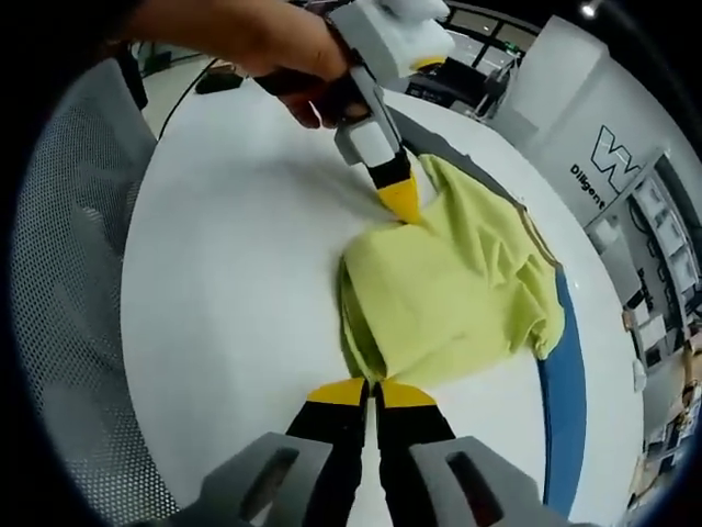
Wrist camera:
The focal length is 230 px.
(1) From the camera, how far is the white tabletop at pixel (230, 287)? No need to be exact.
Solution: approx. 12 cm
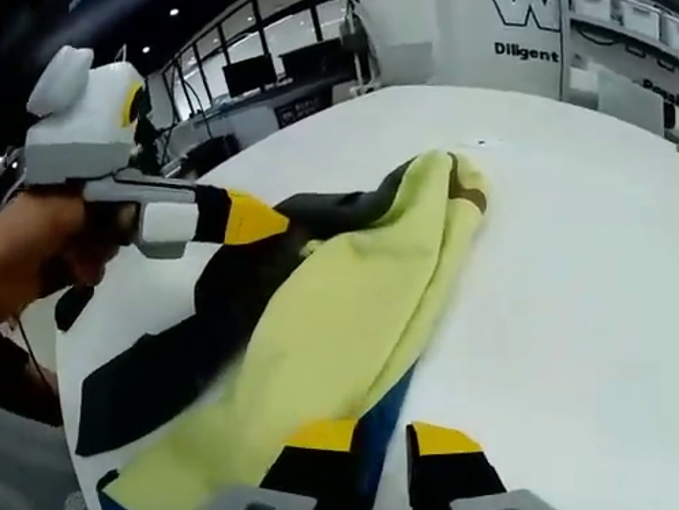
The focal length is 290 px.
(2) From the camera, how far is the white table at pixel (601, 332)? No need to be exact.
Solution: approx. 11 cm
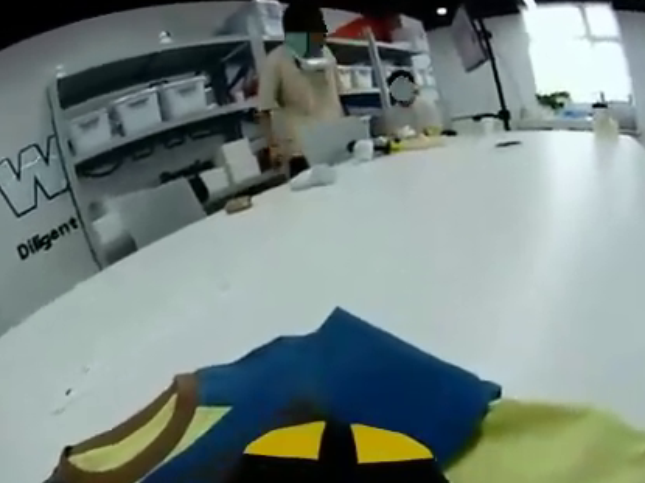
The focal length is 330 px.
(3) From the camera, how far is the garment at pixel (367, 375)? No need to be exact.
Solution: approx. 18 cm
